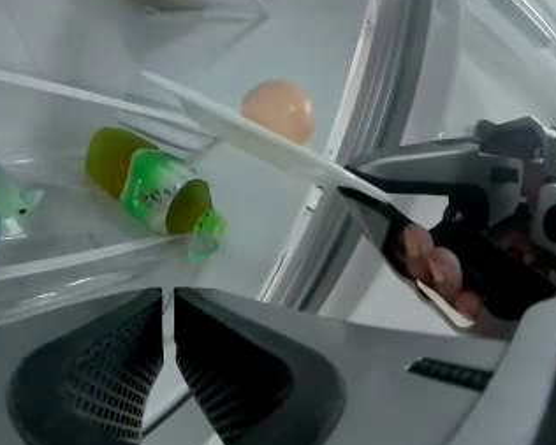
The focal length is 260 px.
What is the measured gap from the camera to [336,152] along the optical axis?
371mm

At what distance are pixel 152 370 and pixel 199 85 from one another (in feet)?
1.417

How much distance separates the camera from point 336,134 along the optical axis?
0.366m

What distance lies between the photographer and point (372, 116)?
1.140ft

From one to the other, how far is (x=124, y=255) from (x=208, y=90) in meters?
0.301

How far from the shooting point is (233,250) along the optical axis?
0.441m

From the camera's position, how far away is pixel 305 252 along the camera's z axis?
0.404 m

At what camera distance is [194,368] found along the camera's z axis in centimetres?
10.2

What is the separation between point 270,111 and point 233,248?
327 millimetres

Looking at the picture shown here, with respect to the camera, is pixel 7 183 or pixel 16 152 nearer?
pixel 7 183

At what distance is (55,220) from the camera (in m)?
0.262

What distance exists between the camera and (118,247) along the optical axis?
280mm

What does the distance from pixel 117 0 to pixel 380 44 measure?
46.9 centimetres

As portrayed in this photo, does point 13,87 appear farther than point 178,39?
No

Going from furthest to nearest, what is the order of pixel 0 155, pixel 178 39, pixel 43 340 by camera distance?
pixel 178 39 > pixel 0 155 > pixel 43 340

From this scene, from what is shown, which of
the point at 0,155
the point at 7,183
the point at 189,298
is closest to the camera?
the point at 189,298

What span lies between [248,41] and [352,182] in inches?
13.90

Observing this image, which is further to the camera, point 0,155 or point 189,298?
point 0,155

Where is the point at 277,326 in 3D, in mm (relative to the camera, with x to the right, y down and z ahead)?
(1, 33, 89)

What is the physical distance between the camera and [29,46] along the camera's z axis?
22.9 cm

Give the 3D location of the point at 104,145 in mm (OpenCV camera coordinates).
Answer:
(-289, -126, 371)

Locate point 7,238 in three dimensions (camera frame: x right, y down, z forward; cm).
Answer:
(-27.8, 3.6, 19.1)

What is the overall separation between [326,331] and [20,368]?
8.5cm
